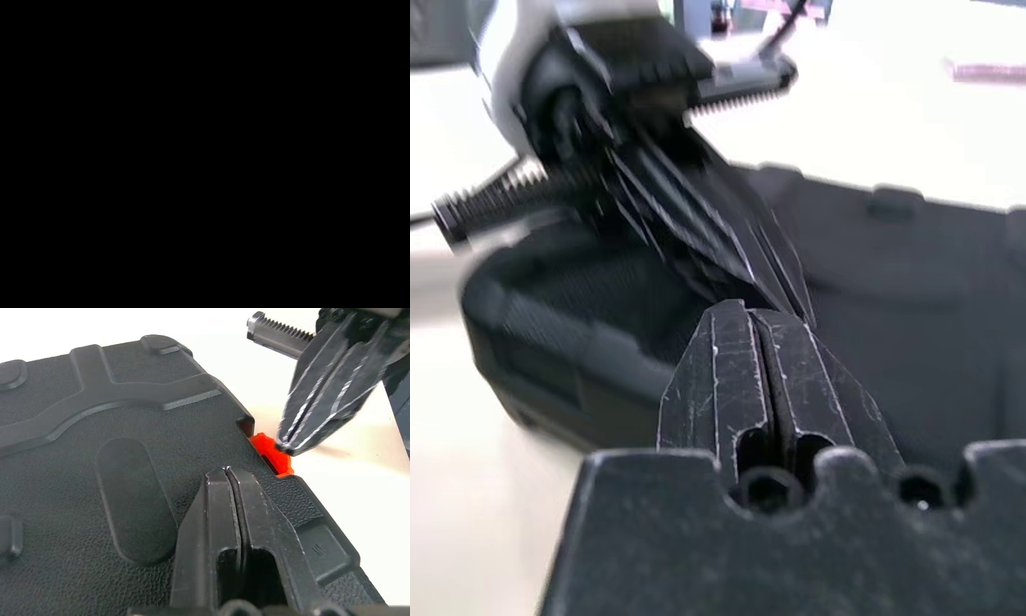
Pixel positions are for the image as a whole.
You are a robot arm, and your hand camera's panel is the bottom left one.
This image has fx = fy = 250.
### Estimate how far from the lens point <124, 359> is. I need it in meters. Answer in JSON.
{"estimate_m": 0.154}

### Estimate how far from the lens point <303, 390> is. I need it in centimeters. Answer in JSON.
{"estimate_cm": 9.3}

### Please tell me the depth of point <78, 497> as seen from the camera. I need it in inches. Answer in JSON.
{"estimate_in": 3.8}

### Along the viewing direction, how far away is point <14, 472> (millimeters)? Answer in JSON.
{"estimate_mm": 105}

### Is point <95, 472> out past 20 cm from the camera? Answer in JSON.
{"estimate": false}

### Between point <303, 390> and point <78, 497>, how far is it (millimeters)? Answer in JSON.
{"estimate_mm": 94}

